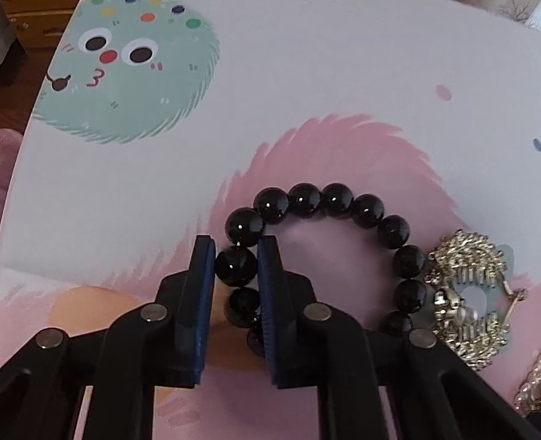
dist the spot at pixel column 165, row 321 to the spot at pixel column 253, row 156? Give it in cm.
Approx. 10.5 cm.
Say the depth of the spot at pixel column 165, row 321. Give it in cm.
Approx. 7.6 cm.
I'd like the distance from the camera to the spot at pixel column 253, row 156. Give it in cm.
Approx. 16.4 cm.
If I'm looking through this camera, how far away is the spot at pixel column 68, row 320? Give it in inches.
Approx. 5.1 in.
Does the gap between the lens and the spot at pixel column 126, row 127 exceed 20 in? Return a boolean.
False
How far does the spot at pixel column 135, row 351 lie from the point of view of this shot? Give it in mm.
Approx. 66 mm.
